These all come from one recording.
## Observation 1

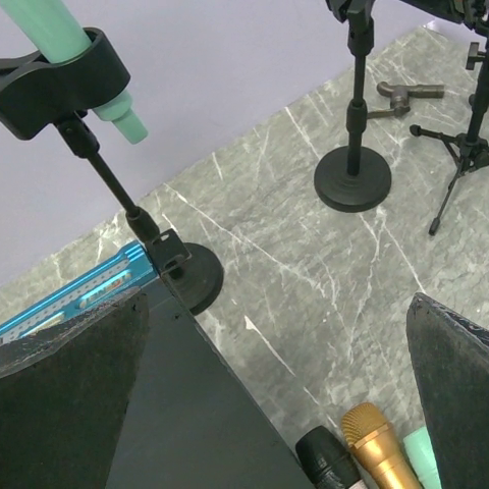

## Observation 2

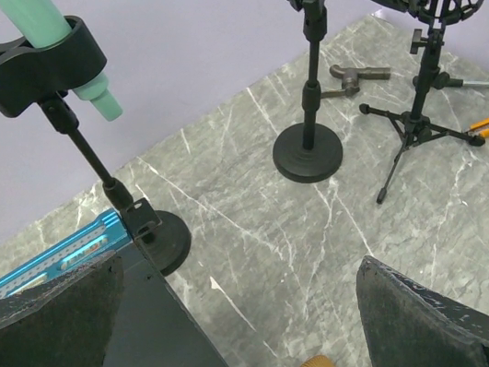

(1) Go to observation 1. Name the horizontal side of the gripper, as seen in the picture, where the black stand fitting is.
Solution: Left
